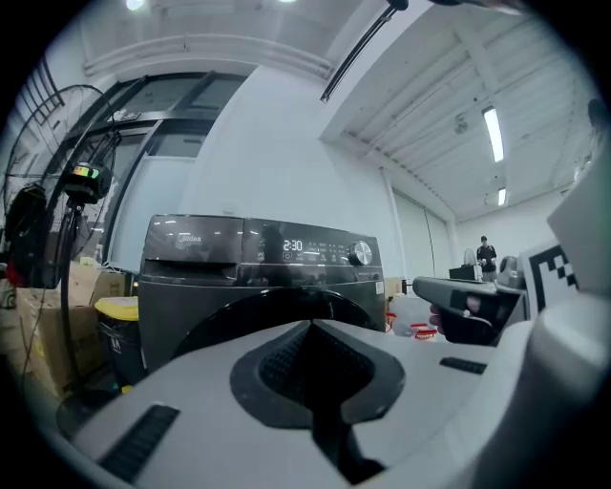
The spot at <356, 138> has a depth from the camera of 6 feet.
The spot at <400, 186> is at a depth of 8 feet.
The distance from the camera to the spot at <313, 284> is 1 foot.
The image puts the spot at <238, 192> at a depth of 3 feet.
Seen from the camera, of the spot at <244, 235> and the spot at <401, 201> the further one is the spot at <401, 201>.
From where the picture was taken, the spot at <267, 139> is about 4 feet away.
The spot at <244, 235> and the spot at <267, 139> are 5 feet apart.
The spot at <238, 192> and the spot at <356, 138> are 6 feet apart.
